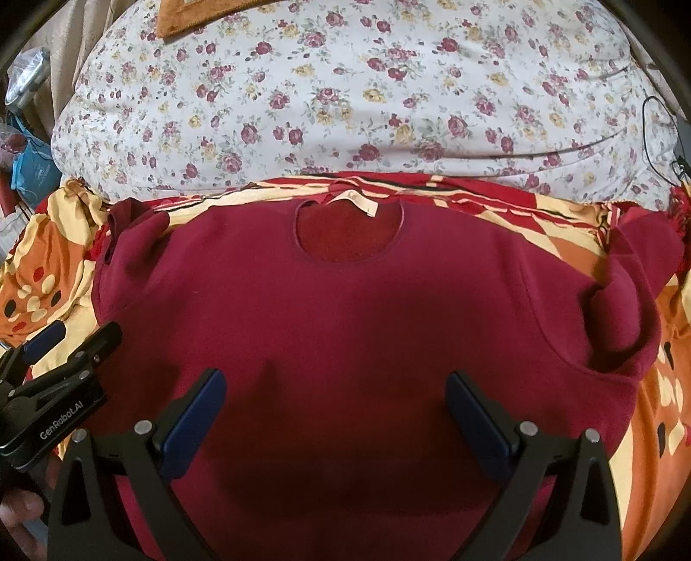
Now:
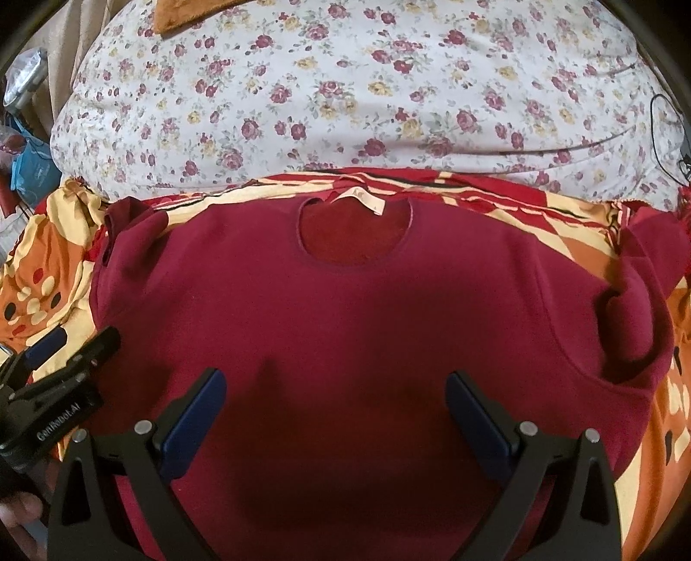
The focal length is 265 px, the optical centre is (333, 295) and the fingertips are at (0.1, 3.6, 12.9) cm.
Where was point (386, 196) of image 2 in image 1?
[379, 199]
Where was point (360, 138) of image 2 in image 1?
[355, 143]
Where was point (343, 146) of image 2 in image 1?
[339, 151]
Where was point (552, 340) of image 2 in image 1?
[538, 332]
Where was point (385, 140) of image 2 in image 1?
[379, 145]
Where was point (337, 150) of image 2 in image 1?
[333, 155]
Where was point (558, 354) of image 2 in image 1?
[545, 346]
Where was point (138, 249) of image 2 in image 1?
[140, 248]
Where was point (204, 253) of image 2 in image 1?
[204, 252]
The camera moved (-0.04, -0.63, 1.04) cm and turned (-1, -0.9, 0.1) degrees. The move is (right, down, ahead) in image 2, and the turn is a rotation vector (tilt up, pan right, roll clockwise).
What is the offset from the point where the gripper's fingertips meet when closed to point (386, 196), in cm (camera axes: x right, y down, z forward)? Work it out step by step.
In image 1: (379, 199)
Lens distortion: small
Corrected for the turn = (379, 199) rotated by (1, 0.9, -0.1) degrees = (383, 193)
Disparity in x = 383 - 386 = -3 px, too small to triangulate
Depth by eye: about 25.3 cm
Right of the camera: about 5.4 cm
Down from the camera: about -10.0 cm
From the fingertips = (right, down, depth) - fingertips = (5.4, -10.0, 25.3) - (0.1, 3.6, 12.9) = (5.3, -13.6, 12.4) cm
Between the fingers? no
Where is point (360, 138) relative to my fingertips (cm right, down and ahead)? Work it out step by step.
In image 1: (355, 143)
Lens distortion: too large to triangulate
Depth by eye: about 26.4 cm
Right of the camera: about 3.0 cm
Down from the camera: about -17.9 cm
From the fingertips = (right, down, depth) - fingertips = (3.0, -17.9, 26.4) - (0.1, 3.6, 12.9) = (2.9, -21.5, 13.5) cm
Between the fingers? no
